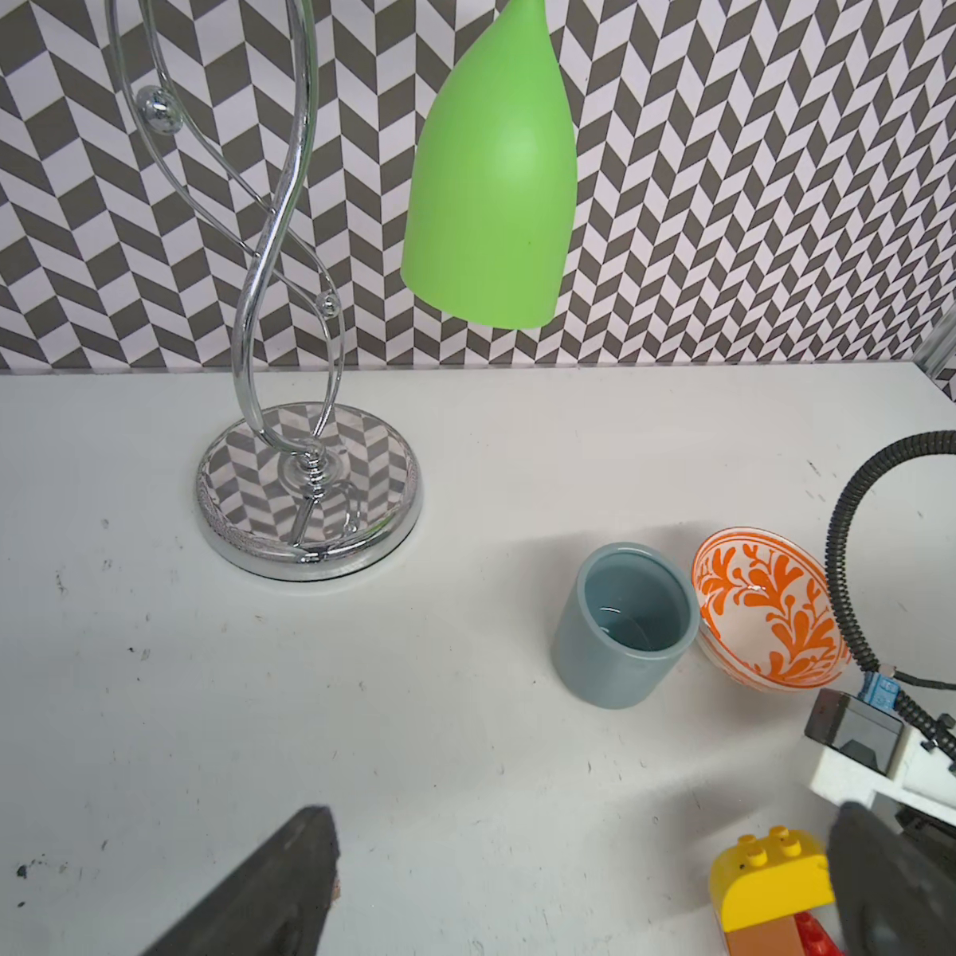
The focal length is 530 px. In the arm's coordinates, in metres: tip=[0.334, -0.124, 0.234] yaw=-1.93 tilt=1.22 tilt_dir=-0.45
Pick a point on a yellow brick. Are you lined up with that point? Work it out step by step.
Yellow brick: pixel (773, 877)
Spot straight below the gripper: (453, 955)
Error right in the image: about 0.140 m
Error up in the image: about 0.025 m
Image right, in the arm's axes = (cos(yaw), sin(yaw)) = (cos(-1.93), sin(-1.93)) = (-0.352, -0.936)
Image up, in the arm's axes = (-sin(yaw), cos(yaw)) = (0.936, -0.352)
Move = error right * image right + error up * image up = 0.140 * (-0.352, -0.936) + 0.025 * (0.936, -0.352) = (-0.026, -0.140) m
Goal = tip + move = (0.334, -0.124) + (-0.026, -0.140) = (0.308, -0.264) m
Length of the move = sqrt((-0.026)^2 + (-0.140)^2) = 0.142 m
Lined up (within 0.02 m)? 0.142 >= 0.02, so no
